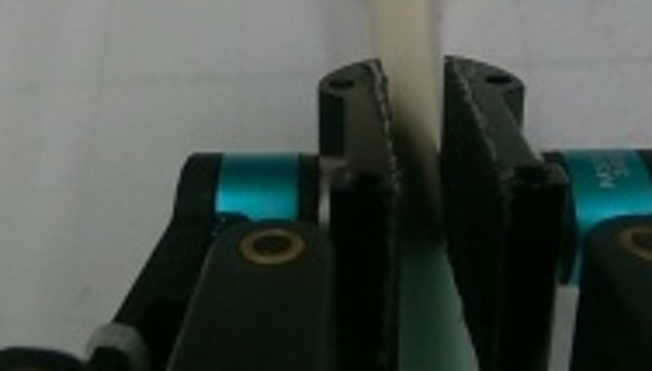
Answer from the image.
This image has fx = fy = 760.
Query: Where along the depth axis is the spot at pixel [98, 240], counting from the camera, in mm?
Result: 116mm
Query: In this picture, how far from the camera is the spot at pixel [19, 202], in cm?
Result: 12.0cm
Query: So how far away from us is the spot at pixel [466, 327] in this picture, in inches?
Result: 3.6in
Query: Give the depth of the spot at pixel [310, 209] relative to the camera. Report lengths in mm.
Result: 77mm
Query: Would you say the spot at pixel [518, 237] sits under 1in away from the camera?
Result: no
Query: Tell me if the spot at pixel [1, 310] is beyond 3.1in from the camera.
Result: yes
